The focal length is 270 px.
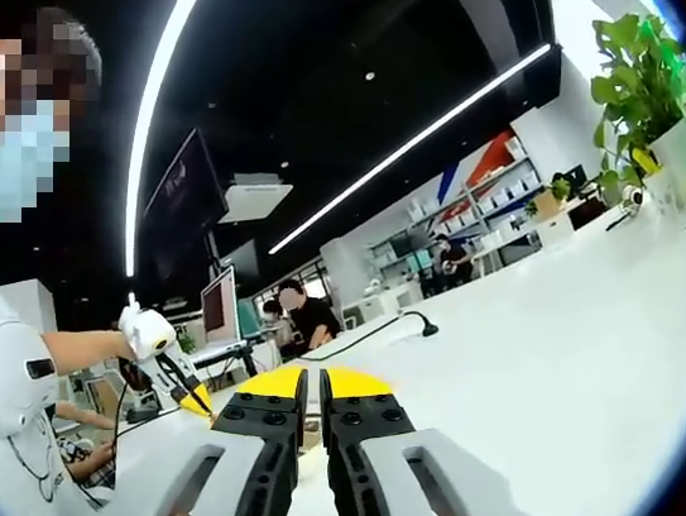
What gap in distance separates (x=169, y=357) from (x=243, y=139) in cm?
290.9

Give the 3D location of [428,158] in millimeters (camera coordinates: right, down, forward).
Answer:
(1631, -1813, 4536)

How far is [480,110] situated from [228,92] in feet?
12.647

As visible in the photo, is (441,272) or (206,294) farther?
(441,272)

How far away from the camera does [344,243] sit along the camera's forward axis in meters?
5.982

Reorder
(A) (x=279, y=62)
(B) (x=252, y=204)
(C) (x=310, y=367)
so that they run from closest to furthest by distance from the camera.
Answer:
(C) (x=310, y=367) → (A) (x=279, y=62) → (B) (x=252, y=204)

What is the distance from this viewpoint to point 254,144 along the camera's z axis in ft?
9.270

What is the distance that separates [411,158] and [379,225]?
177.7cm

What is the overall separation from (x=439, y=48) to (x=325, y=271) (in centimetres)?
478.4

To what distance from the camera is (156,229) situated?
0.969 meters

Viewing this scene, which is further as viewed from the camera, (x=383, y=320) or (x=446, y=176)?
(x=446, y=176)

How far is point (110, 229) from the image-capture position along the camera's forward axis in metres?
2.728

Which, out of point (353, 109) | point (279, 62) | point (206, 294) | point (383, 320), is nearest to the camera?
point (206, 294)

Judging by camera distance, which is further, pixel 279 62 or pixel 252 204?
pixel 252 204

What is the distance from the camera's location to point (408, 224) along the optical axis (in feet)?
17.638

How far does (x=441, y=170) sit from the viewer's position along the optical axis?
4951mm

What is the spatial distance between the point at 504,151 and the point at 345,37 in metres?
3.595

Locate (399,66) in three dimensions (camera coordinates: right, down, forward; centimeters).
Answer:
(69.4, -210.3, 235.6)

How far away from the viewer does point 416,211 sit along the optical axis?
525.7 cm

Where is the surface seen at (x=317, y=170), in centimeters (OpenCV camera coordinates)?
(-36.0, -130.0, 378.4)

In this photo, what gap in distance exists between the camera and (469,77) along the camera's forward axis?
8.886ft

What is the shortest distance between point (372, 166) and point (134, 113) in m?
3.506

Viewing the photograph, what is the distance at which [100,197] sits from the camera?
2164 millimetres
